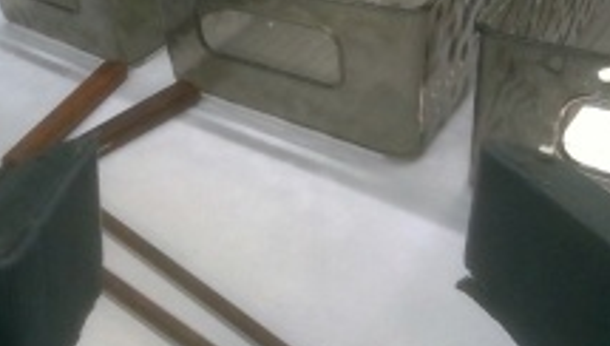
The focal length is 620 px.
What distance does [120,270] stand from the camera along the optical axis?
25.0 cm

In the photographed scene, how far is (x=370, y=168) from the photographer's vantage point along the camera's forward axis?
0.936ft

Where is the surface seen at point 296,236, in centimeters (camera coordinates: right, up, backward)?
(-0.4, -2.6, -25.8)

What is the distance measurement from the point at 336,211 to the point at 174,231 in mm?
70

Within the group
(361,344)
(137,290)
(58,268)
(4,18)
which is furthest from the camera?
(4,18)

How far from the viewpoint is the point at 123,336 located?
8.90 inches

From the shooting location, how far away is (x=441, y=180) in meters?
0.28

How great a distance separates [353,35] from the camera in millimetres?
254

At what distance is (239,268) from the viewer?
0.25 meters

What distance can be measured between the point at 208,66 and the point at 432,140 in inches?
4.70

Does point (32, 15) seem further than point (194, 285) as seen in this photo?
Yes

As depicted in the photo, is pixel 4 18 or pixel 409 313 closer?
pixel 409 313

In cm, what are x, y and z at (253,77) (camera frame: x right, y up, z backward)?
(-2.6, 4.8, -30.6)

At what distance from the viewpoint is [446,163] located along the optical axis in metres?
0.28

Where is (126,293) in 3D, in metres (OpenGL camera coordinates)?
(-0.071, -0.047, -0.239)

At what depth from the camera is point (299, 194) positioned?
0.28m

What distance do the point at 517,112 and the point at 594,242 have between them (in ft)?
0.54

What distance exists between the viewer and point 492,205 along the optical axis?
0.10 metres

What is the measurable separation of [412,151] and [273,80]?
7.3cm

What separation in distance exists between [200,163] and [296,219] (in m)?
0.06

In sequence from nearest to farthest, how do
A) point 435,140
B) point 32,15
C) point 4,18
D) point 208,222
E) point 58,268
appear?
1. point 58,268
2. point 208,222
3. point 435,140
4. point 32,15
5. point 4,18

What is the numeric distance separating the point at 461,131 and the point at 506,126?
6.1 centimetres

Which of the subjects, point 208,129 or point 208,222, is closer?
point 208,222
